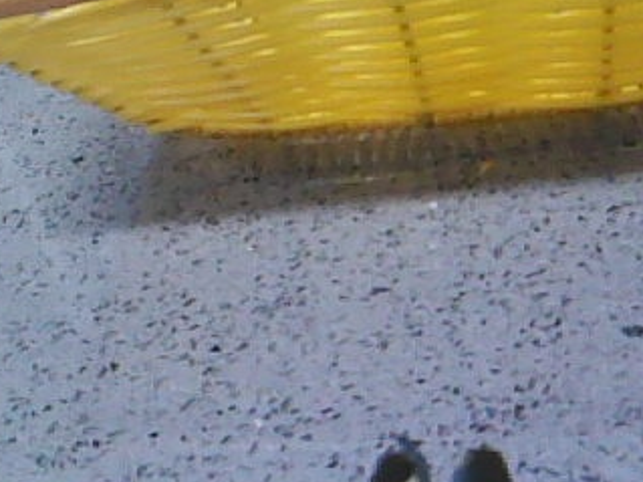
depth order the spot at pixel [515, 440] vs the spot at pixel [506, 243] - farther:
the spot at pixel [506, 243]
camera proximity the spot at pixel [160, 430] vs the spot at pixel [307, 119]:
the spot at pixel [160, 430]
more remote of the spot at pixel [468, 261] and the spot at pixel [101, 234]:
the spot at pixel [101, 234]
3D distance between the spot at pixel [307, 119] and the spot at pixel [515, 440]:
11.1 centimeters
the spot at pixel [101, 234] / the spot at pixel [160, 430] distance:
7.3 centimeters
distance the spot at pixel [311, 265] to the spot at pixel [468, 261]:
3.6 centimeters
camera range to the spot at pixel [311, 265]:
22.5 centimeters
